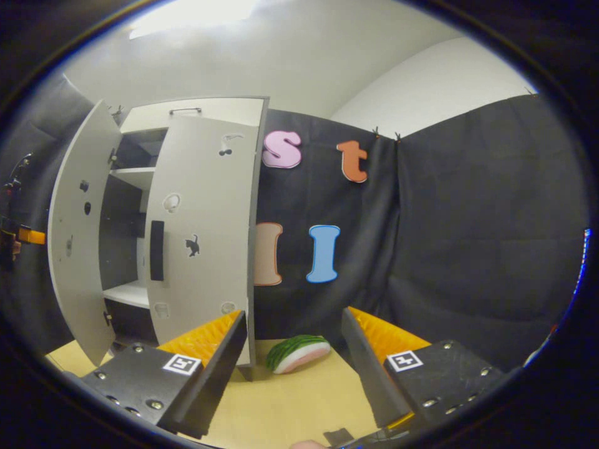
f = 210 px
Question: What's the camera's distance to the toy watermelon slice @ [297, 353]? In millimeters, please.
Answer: About 622 mm

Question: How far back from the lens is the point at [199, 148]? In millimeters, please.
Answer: About 474 mm

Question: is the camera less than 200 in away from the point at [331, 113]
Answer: Yes

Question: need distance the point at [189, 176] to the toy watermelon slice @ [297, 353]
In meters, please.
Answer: About 0.782 m

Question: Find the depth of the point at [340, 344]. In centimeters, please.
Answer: About 100.2 cm

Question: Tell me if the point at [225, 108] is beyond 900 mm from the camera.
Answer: No

